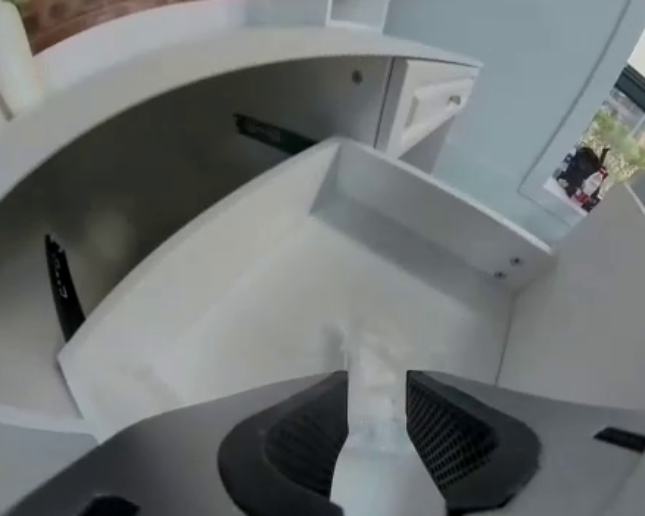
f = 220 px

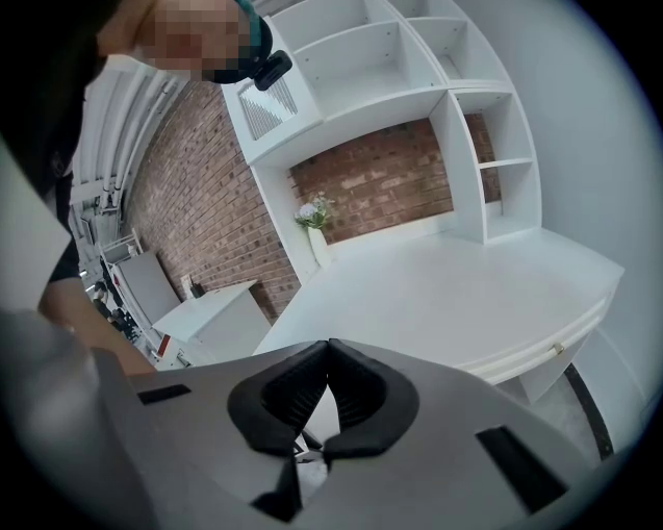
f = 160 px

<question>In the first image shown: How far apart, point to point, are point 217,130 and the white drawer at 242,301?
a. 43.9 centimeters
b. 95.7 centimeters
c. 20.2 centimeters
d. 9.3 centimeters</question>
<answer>a</answer>
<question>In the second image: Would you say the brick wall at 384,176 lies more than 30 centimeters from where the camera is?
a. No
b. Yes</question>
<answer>b</answer>
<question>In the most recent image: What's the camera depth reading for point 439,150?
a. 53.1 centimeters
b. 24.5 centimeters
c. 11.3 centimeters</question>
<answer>a</answer>
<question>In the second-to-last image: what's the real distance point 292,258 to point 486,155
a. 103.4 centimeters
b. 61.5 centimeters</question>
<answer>a</answer>
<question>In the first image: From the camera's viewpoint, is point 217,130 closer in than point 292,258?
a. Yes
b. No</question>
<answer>b</answer>
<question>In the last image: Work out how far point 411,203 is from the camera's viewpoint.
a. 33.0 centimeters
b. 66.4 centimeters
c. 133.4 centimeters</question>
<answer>b</answer>
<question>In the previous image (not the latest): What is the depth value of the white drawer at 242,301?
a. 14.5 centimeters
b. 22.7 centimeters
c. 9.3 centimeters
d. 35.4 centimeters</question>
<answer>b</answer>
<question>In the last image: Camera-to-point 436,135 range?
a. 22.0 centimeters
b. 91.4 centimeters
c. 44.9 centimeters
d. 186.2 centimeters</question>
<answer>c</answer>
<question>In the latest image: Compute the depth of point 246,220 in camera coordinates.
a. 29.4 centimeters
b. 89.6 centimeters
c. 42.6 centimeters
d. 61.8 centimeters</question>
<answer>b</answer>
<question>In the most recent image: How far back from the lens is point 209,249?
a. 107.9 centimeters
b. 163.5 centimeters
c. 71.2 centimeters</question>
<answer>a</answer>
